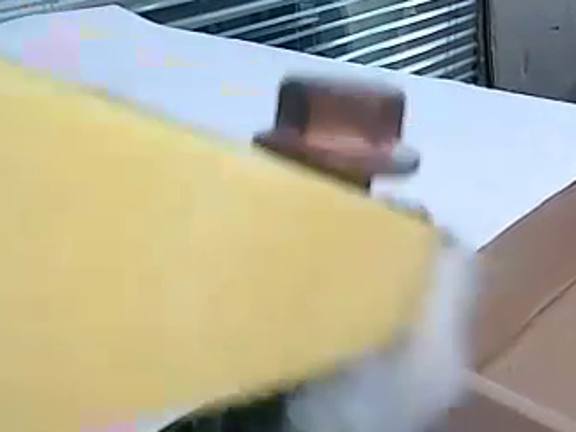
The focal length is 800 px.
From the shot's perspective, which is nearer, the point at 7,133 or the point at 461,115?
the point at 7,133

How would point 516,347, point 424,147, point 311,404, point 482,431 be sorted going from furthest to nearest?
point 424,147
point 516,347
point 482,431
point 311,404

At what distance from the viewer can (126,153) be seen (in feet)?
0.205

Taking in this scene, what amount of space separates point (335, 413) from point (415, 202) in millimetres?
247

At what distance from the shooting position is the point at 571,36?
114.4 centimetres

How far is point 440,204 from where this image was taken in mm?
340

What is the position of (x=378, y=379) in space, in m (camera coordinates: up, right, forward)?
(-0.022, 0.012, 0.104)

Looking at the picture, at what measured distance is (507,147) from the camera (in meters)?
0.390

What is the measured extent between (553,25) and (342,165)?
1092 mm

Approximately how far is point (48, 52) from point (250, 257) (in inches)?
22.08

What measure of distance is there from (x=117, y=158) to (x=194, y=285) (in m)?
0.013

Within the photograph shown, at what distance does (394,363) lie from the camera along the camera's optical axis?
10.4 cm

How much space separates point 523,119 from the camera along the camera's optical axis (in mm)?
421

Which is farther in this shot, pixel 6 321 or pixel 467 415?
pixel 467 415

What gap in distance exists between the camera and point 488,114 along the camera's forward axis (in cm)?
43.3

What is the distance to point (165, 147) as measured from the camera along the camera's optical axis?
0.065 meters

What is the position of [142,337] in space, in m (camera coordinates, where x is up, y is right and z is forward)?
(-0.010, -0.012, 0.065)

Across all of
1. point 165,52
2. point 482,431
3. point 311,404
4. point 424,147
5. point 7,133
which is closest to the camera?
point 7,133

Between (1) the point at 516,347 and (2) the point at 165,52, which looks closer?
(1) the point at 516,347

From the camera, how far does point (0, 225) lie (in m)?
0.055

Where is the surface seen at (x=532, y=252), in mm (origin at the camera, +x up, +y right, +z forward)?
(-11, 73, 236)

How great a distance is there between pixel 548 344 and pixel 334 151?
166mm
